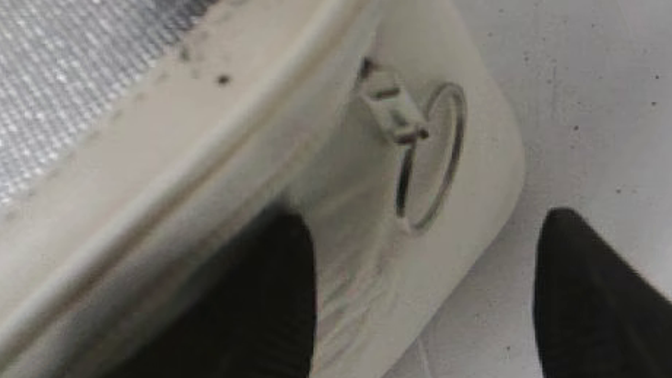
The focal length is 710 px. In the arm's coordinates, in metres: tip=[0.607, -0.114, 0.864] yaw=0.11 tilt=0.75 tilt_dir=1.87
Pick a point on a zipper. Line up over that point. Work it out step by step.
Zipper: pixel (398, 113)
Where the gripper would land: (473, 302)
Error right in the image ≈ -0.001 m
Error up in the image ≈ 0.023 m
Image right, in the arm's axes = (cos(yaw), sin(yaw)) = (cos(0.11), sin(0.11)) = (0.994, 0.110)
Image up, in the arm's axes = (-sin(yaw), cos(yaw)) = (-0.110, 0.994)
Move = error right × image right + error up × image up = -0.001 × (0.994, 0.110) + 0.023 × (-0.110, 0.994) = (-0.004, 0.023) m
Target = tip + move = (0.607, -0.114) + (-0.004, 0.023) = (0.603, -0.091) m
Length of the move = √((-0.004)² + 0.023²) = 0.023 m
Lined up before the move (within 0.02 m)? 0.023 ≥ 0.02, so no
